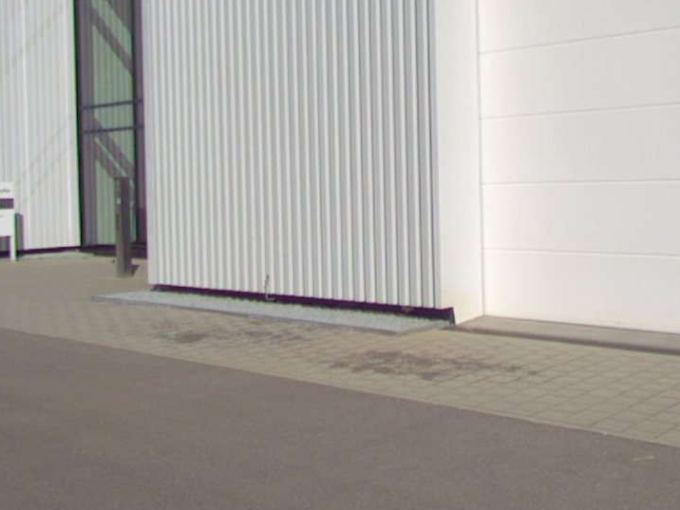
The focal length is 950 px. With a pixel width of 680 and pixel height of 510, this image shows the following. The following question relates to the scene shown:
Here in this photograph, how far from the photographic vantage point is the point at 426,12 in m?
8.42

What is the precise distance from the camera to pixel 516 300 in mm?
8786

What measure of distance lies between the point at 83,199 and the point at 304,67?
39.3 feet

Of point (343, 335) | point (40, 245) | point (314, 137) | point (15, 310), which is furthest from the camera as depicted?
point (40, 245)

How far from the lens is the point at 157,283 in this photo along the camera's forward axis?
14.4m

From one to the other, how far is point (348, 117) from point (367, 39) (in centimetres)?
76

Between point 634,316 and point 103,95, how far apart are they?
1547 cm

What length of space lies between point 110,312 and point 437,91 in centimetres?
459

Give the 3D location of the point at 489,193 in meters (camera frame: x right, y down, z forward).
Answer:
(1.43, -0.57, 8.92)

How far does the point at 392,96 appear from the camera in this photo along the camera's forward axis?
882 cm

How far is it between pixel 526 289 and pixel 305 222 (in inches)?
95.9

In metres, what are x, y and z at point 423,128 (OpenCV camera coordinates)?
(0.77, -1.13, 8.58)

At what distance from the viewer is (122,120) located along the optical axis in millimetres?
21252

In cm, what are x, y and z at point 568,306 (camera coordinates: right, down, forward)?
(205, 45, 838)

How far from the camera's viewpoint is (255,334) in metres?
8.84

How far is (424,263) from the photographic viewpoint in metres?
8.69

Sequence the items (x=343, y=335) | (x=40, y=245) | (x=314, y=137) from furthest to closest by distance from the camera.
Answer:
(x=40, y=245) → (x=314, y=137) → (x=343, y=335)

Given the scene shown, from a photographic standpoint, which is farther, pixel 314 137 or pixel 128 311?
pixel 128 311

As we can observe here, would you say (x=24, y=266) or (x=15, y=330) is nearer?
(x=15, y=330)

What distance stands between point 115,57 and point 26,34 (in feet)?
6.69

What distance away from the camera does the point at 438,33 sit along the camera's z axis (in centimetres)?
841

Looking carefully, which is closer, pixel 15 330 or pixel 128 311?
pixel 15 330

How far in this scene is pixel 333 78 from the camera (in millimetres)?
9330
